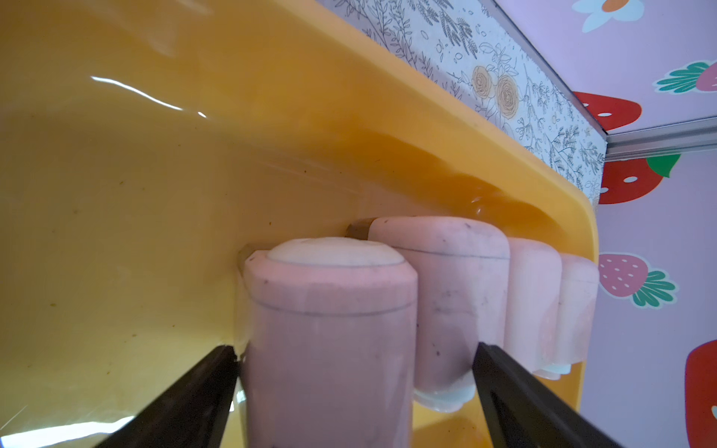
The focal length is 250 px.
Q: Does the end effector need a leftward or rightward shift to align with the orange tray at pixel (155, 174)?
A: left
Q: how far ahead along the gripper direction is the orange tray at pixel (155, 174)
A: 1.8 inches
